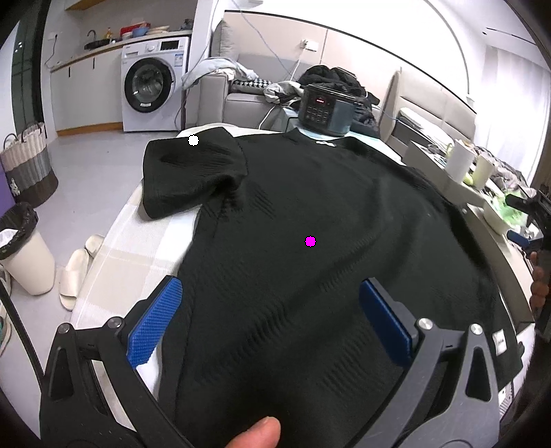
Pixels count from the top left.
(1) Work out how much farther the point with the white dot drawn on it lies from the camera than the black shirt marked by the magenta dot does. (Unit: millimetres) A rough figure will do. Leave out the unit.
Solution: 151
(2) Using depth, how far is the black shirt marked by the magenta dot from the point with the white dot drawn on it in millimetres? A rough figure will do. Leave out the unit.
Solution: 337
